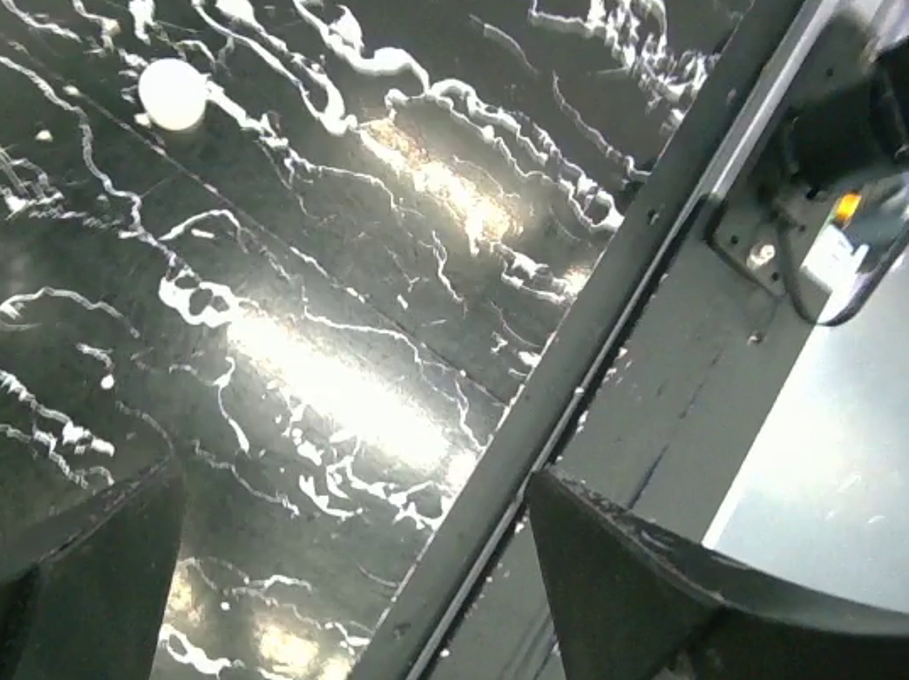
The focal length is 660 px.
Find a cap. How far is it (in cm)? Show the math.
Location: (173, 92)
Endpoints: (161, 129), (182, 59)
Apparent span = √((182 - 161)² + (129 - 59)²) = 73 px
Actual span ≈ 3.6 cm
Depth = focal length · actual span / apparent span = 660 · 3.6 / 73 = 32.5 cm
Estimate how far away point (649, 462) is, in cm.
41.8
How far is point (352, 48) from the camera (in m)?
0.37
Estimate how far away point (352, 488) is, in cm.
37.1
